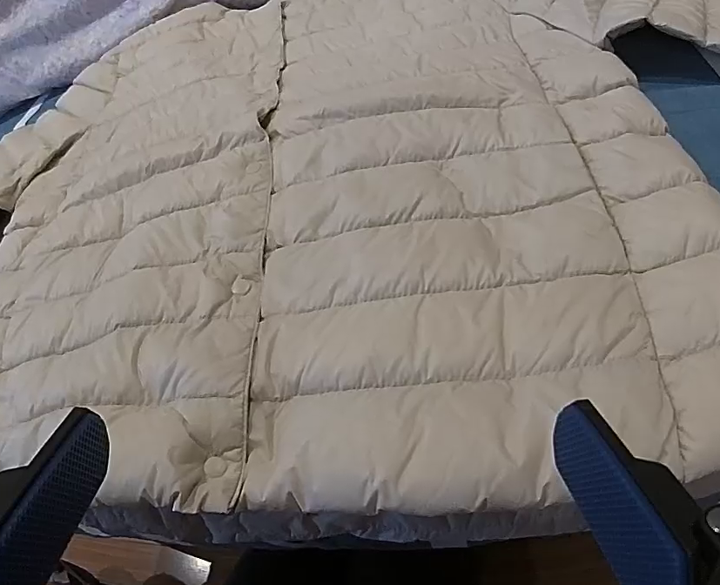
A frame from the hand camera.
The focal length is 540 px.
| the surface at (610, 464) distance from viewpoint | 8.8 cm |
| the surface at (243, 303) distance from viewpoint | 27.9 cm |
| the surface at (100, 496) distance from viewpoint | 22.4 cm |
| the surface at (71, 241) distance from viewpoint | 35.7 cm |
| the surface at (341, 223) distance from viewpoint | 29.4 cm |
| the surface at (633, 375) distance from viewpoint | 20.3 cm |
